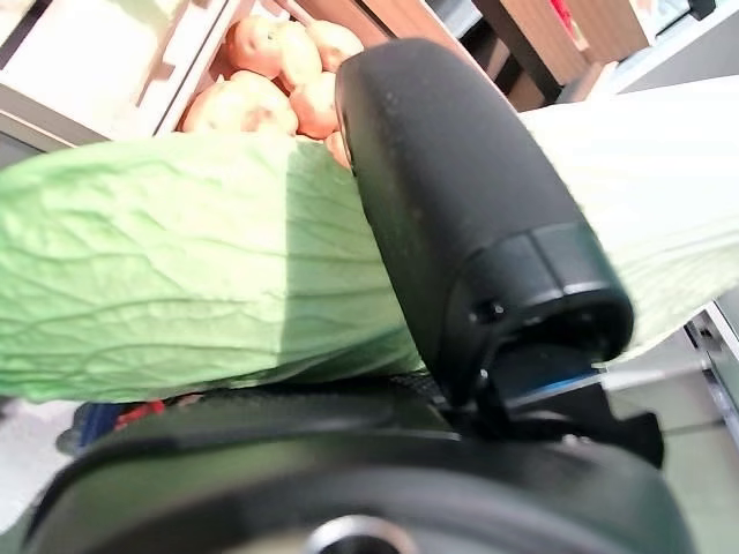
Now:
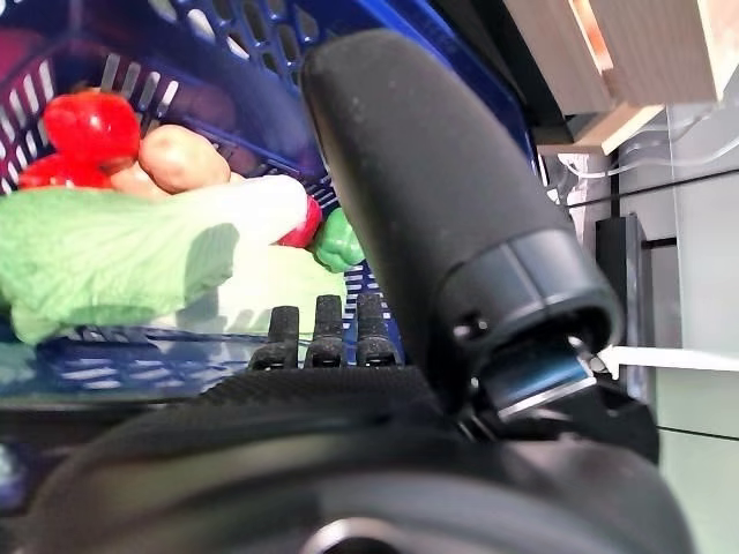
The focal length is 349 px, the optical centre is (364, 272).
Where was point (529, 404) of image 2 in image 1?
moved
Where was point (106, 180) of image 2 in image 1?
hidden
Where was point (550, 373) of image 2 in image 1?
moved
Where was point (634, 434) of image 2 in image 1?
on the gripper
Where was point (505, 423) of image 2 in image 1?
on the gripper
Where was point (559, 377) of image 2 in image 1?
moved
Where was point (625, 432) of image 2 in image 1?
on the gripper
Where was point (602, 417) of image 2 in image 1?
on the gripper
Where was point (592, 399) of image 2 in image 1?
on the gripper
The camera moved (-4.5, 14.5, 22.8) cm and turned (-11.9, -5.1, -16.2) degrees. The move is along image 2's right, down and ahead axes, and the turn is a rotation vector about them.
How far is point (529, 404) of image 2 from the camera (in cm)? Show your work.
In image 1: it moved, so can't triangulate
Depth by eye ≈ 5.8 cm
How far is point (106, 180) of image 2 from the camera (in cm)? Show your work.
In image 1: hidden, so can't triangulate
Depth by eye ≈ 30.7 cm
